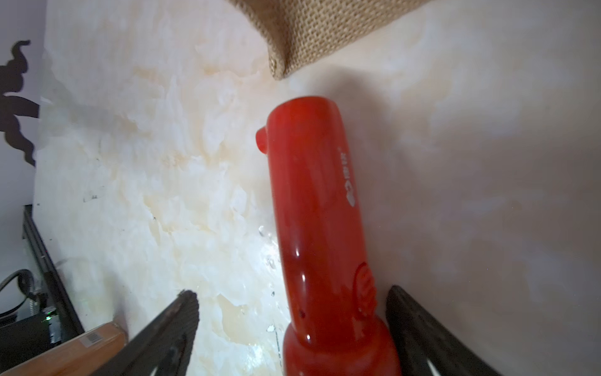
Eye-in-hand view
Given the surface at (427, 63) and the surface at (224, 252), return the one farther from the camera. surface at (224, 252)
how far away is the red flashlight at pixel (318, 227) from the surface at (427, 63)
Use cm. 7.7
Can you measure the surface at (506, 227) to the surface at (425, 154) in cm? 3.5
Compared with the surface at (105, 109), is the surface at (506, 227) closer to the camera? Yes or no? Yes
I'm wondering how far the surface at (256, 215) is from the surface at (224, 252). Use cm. 4.1
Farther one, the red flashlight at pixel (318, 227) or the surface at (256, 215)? surface at (256, 215)
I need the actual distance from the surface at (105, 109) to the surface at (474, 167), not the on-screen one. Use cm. 34.4
